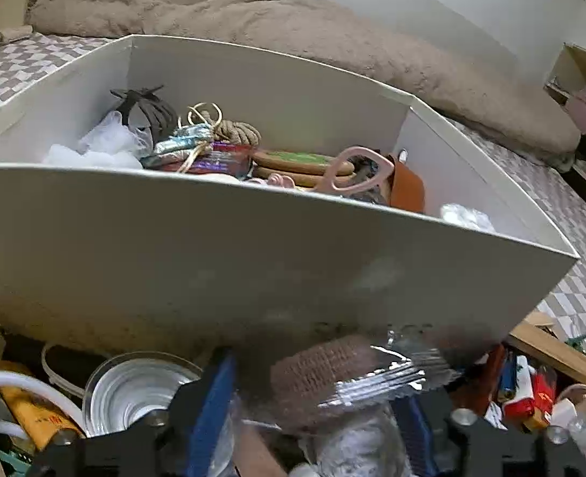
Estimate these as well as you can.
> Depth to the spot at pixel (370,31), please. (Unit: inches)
31.3 in
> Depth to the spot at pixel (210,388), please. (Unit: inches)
3.4 in
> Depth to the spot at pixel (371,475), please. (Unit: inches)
3.6 in
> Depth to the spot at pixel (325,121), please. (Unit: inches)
13.2 in
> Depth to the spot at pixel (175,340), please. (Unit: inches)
4.9 in
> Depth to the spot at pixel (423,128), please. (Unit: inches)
12.2 in
